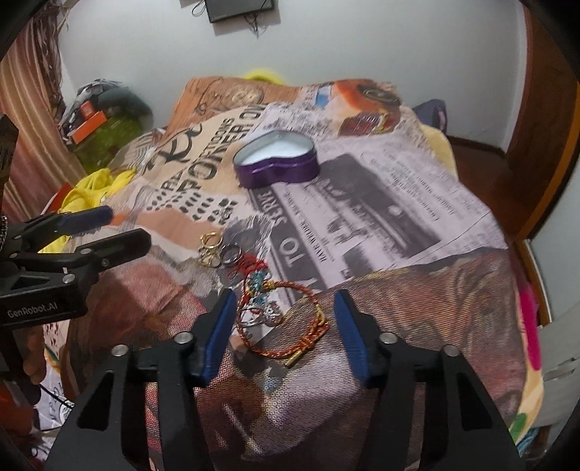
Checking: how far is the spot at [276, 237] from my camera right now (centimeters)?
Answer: approximately 19.4 cm
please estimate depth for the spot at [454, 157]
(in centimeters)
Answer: approximately 120.1 cm
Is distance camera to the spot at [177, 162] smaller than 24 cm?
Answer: no
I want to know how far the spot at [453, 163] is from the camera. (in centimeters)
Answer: approximately 37.5 cm
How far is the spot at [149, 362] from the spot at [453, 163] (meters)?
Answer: approximately 0.577 m
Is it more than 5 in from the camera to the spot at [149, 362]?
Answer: no
